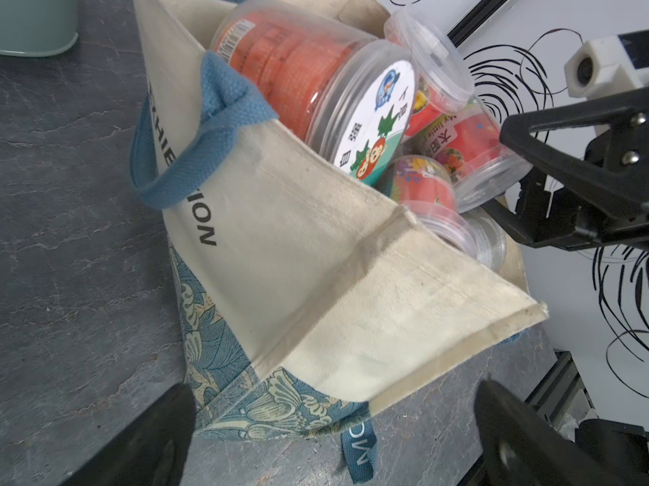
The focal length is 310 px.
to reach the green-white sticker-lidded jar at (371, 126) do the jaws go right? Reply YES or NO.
YES.
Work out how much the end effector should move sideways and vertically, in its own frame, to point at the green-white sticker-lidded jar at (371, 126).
1.9 cm right; 5.8 cm up.
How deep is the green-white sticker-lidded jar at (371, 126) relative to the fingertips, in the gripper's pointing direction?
9.0 cm.
